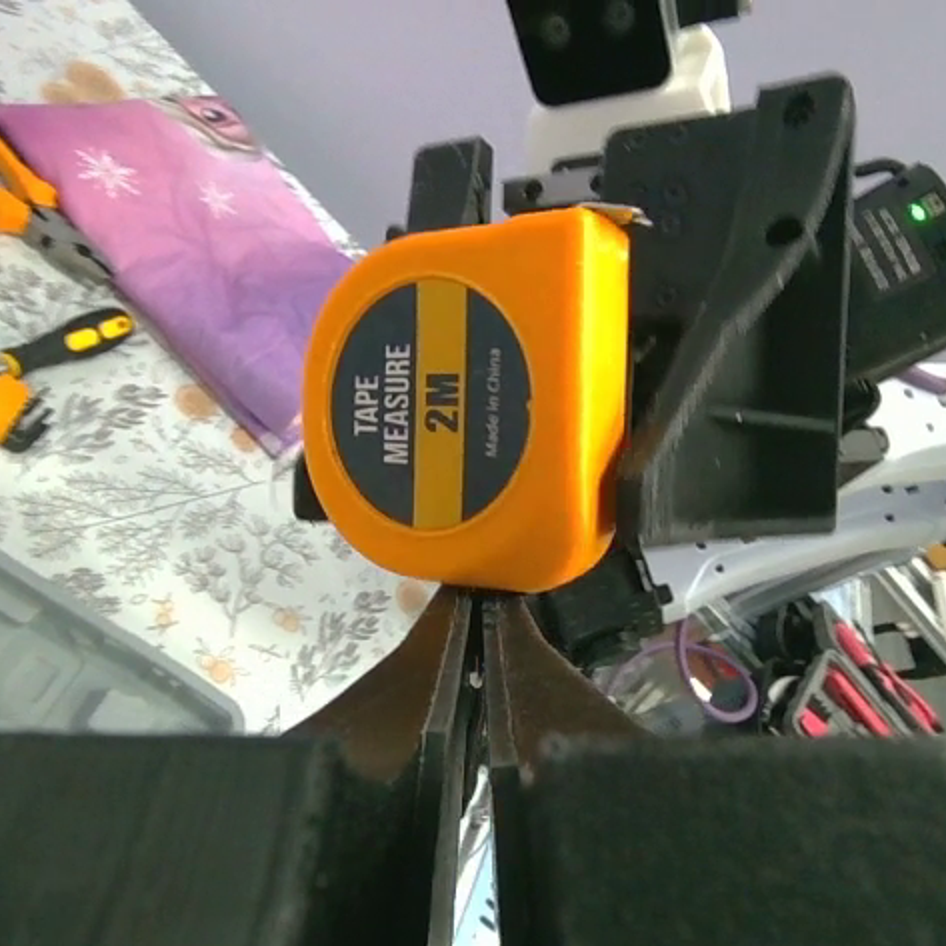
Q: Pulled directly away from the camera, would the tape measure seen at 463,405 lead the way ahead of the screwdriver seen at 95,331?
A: no
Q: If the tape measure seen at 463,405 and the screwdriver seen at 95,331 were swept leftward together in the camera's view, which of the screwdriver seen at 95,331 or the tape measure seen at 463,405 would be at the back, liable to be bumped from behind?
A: the tape measure
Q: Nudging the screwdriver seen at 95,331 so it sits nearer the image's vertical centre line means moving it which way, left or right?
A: right
